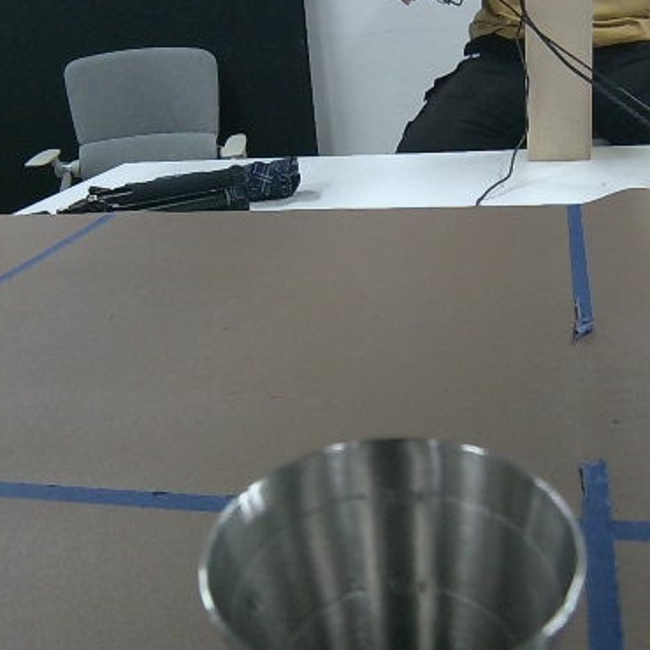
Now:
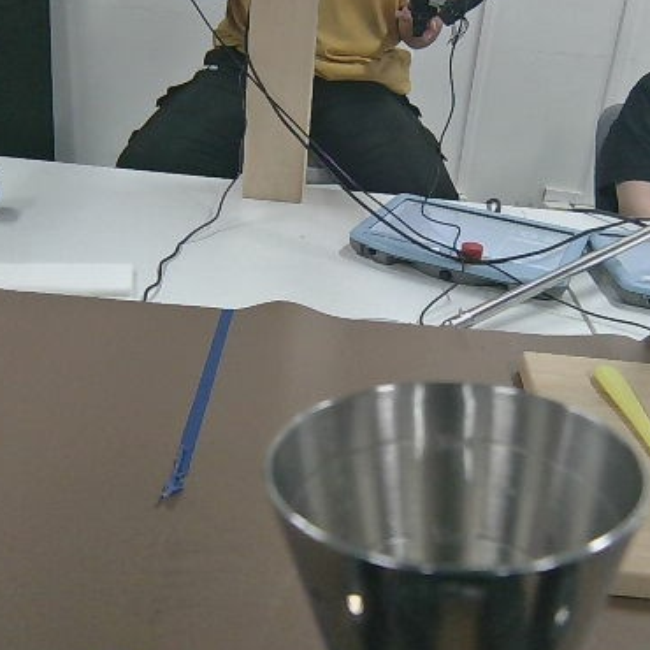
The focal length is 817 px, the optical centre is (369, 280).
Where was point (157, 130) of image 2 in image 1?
[430, 117]
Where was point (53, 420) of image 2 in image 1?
[433, 289]
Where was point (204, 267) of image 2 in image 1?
hidden
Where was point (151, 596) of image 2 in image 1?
[601, 409]
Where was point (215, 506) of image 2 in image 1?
[637, 341]
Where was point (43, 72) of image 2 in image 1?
[306, 106]
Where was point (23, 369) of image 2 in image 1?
[388, 257]
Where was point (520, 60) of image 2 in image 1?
out of view
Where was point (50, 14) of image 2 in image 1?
[308, 52]
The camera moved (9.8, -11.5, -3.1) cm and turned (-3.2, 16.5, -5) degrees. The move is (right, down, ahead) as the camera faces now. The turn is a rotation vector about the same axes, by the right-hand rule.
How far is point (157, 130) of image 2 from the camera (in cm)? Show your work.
In image 1: (430, 117)
Lens distortion: small
Corrected for the turn = (430, 117) rotated by (3.2, -16.5, 5) degrees = (208, 61)
Parallax in y = 61 - 130 = -69 px
Pixels from centre = 61 - 280 = -219 px
Depth = (focal length * move down - pixels from centre * move ahead) / parallax = (817 * (-11.5) - (-219) * (-3.1)) / (-69) = (-9395.5 - 678.9) / (-69) = -10074.4 / (-69) = 146.0 cm
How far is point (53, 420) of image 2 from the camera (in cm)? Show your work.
In image 1: (433, 289)
Lens distortion: small
Corrected for the turn = (433, 289) rotated by (3.2, -16.5, 5) degrees = (196, 238)
Parallax in y = 238 - 420 = -182 px
Pixels from centre = 238 - 280 = -42 px
Depth = (focal length * move down - pixels from centre * move ahead) / parallax = (817 * (-11.5) - (-42) * (-3.1)) / (-182) = (-9395.5 - 130.2) / (-182) = -9525.7 / (-182) = 52.3 cm
